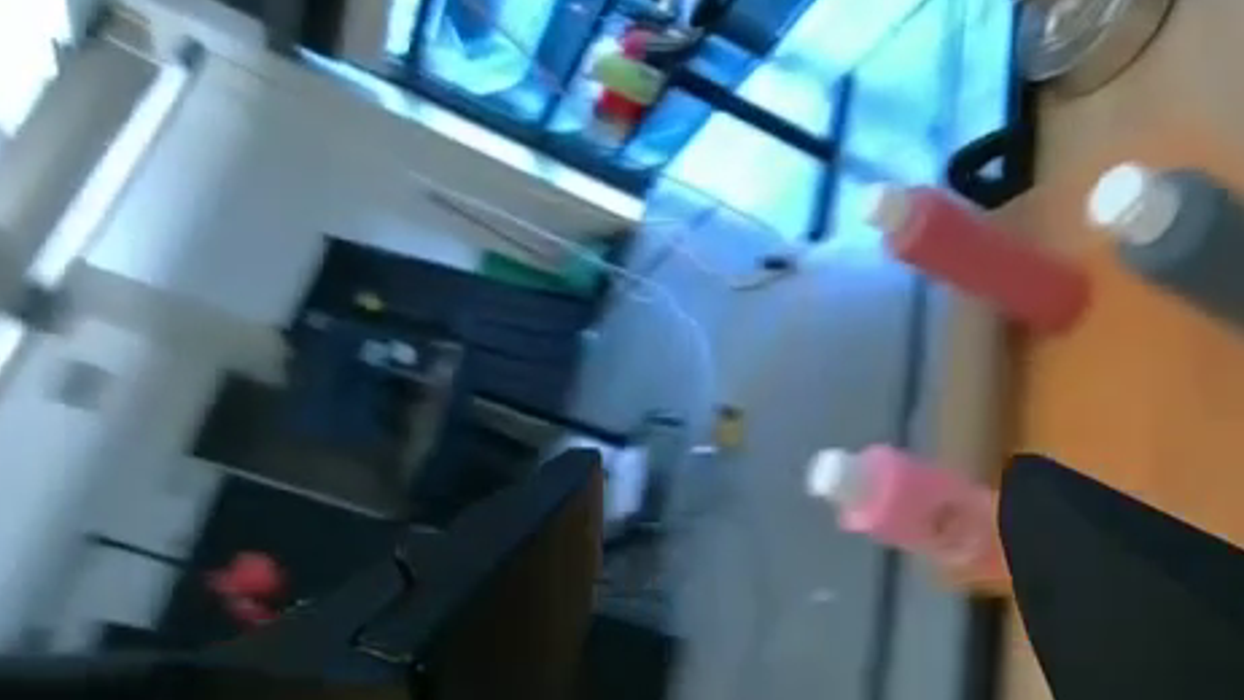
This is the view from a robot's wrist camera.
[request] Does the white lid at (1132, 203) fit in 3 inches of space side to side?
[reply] yes
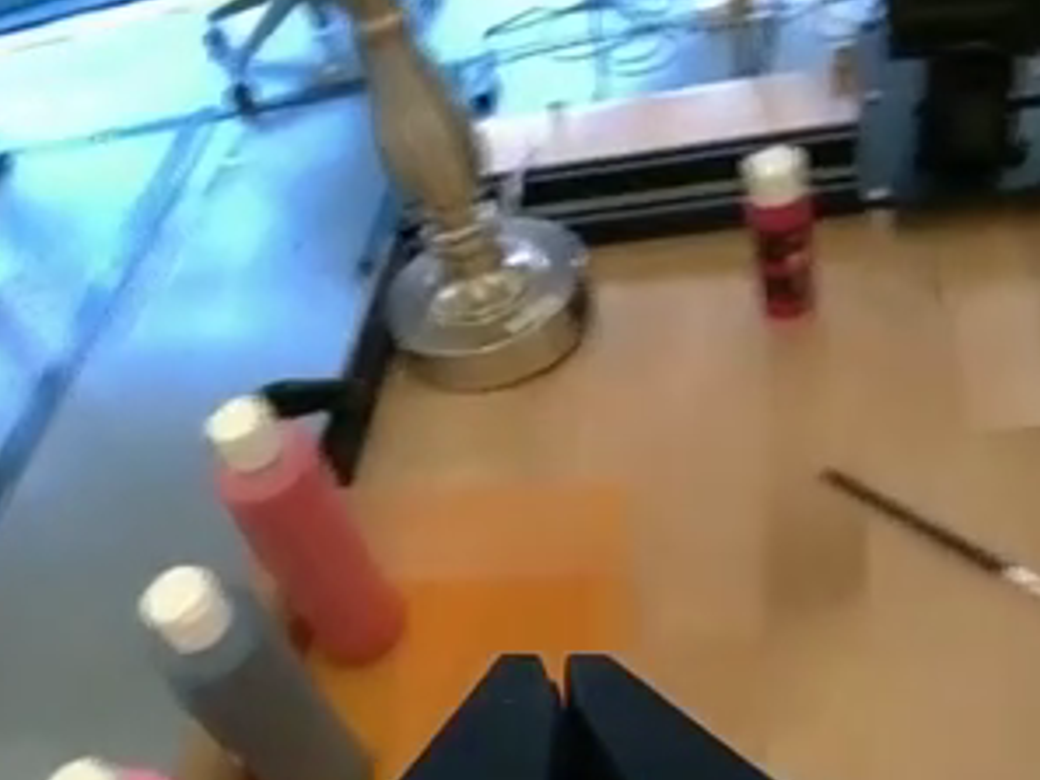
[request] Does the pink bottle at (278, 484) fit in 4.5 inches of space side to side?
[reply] yes
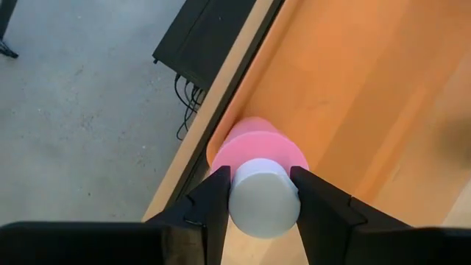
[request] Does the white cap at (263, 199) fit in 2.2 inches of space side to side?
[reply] yes
